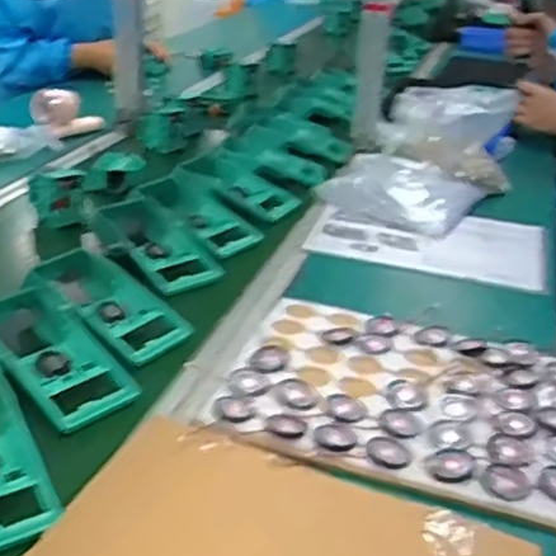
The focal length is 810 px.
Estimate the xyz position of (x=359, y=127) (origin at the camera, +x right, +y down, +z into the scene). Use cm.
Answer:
(14.5, -26.6, 142.1)

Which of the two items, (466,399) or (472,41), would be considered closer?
(466,399)

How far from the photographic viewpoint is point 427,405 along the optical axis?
2.402 feet

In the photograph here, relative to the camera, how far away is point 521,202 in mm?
1305

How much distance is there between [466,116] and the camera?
47.02 inches

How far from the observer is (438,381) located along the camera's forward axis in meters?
0.768

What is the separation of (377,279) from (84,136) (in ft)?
2.219

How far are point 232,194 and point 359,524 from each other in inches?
25.72

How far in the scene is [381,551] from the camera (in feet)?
1.906

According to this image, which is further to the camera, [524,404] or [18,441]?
[524,404]

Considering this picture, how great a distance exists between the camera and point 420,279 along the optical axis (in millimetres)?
1064

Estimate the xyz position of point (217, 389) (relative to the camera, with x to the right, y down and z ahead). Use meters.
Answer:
(-0.055, 0.102, 0.742)

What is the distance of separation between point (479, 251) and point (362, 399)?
0.457 metres

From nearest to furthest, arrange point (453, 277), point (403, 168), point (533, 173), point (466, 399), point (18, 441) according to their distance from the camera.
point (18, 441), point (466, 399), point (453, 277), point (403, 168), point (533, 173)

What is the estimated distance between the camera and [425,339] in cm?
85.5

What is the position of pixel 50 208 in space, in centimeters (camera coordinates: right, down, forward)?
(-30.7, -9.3, 107.0)

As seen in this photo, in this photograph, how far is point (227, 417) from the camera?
701 millimetres

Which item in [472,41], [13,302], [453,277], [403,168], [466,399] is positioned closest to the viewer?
[466,399]

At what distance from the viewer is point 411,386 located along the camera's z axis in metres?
0.763

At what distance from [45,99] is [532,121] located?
94.5 cm

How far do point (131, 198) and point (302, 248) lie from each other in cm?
24.4

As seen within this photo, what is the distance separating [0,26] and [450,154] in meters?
1.098

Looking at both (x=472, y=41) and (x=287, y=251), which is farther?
(x=472, y=41)
